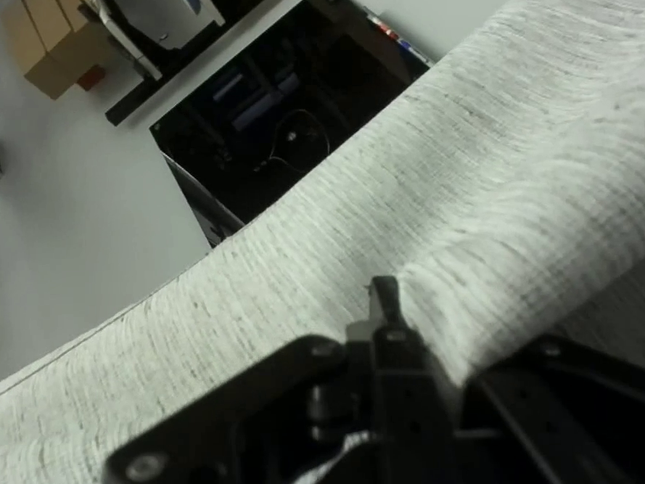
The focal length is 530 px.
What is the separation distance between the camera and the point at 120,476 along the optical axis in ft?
0.271

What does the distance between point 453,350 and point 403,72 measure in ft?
5.413

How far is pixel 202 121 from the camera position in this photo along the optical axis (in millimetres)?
1937

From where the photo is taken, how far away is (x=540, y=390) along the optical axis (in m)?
0.101

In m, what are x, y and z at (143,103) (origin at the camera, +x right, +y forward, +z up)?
(-0.705, 2.061, 0.545)

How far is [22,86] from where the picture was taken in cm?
249.0

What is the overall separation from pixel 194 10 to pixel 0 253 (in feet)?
3.994

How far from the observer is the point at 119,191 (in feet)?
6.380

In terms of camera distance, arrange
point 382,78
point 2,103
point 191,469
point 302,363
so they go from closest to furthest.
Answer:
point 191,469 → point 302,363 → point 382,78 → point 2,103

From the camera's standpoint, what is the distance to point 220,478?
0.086 metres

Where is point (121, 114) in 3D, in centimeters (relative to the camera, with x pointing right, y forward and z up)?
(-78.4, 204.1, 49.8)

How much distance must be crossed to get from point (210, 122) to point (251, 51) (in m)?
0.319

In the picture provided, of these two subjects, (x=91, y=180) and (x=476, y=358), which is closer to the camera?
(x=476, y=358)

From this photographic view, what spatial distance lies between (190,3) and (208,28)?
117 mm

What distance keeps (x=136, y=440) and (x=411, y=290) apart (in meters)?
0.076

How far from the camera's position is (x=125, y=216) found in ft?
6.180

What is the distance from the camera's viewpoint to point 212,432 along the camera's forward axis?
0.093m

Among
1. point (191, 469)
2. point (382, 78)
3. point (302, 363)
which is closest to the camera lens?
point (191, 469)

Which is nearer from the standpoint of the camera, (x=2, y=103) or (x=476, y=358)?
(x=476, y=358)

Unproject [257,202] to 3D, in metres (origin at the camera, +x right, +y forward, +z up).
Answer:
(-0.210, 1.698, 0.126)

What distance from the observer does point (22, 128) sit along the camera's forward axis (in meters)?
2.358

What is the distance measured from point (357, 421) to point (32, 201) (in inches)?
91.98
